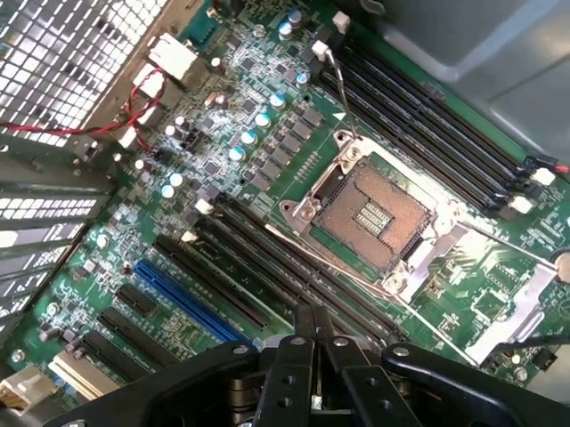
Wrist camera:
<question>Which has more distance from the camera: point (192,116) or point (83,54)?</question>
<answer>Point (192,116).</answer>
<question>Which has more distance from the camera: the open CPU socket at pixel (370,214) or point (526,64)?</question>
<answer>The open CPU socket at pixel (370,214).</answer>
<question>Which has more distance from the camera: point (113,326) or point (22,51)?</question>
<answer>Point (113,326).</answer>
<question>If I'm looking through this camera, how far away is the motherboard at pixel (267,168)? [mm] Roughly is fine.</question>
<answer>217 mm.</answer>
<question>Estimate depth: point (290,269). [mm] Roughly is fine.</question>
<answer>220 mm.</answer>
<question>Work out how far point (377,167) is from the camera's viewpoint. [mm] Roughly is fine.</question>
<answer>219 mm.</answer>
